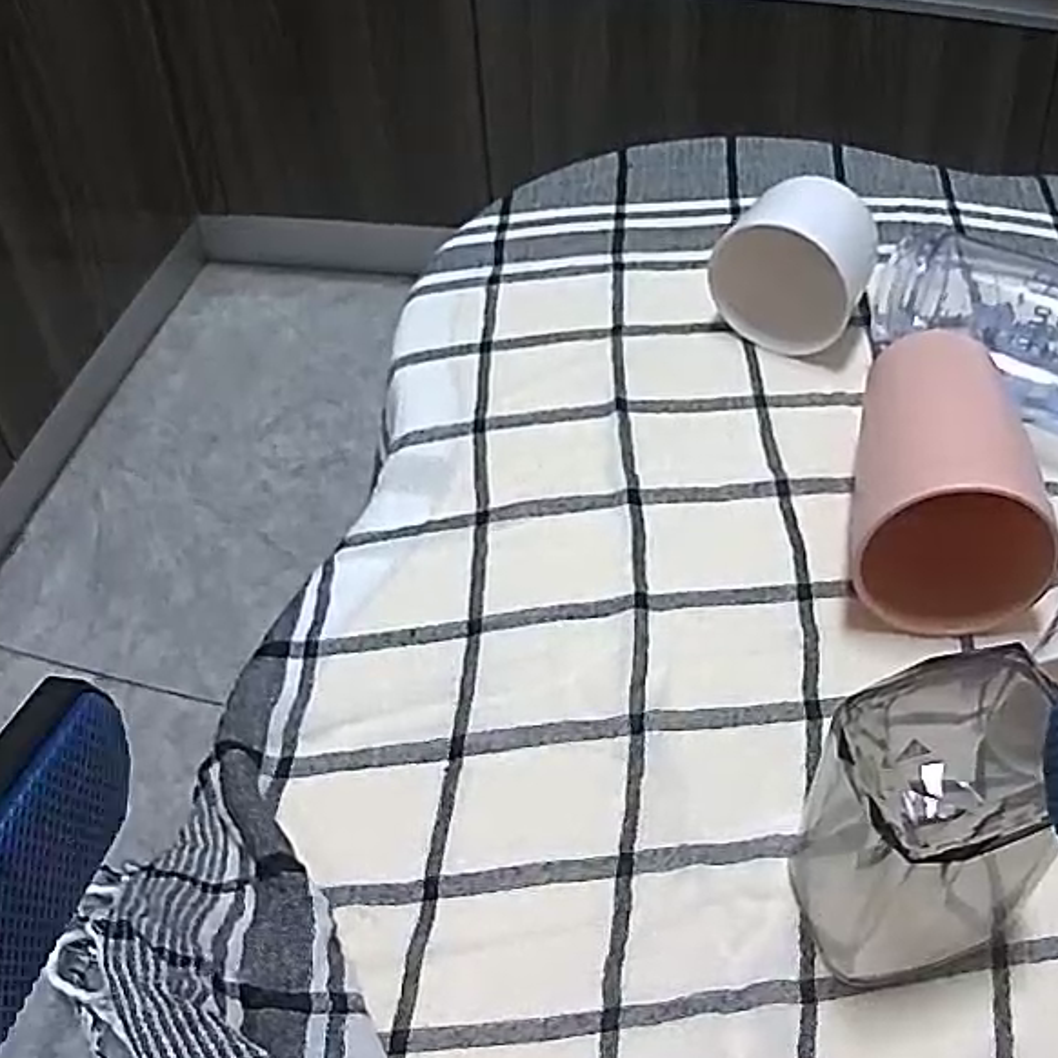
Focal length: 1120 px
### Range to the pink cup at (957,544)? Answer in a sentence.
The camera is 398 mm from the pink cup at (957,544).

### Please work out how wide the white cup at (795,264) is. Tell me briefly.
Just about 85 mm.

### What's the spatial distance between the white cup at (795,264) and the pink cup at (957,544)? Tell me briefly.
Approximately 152 mm.

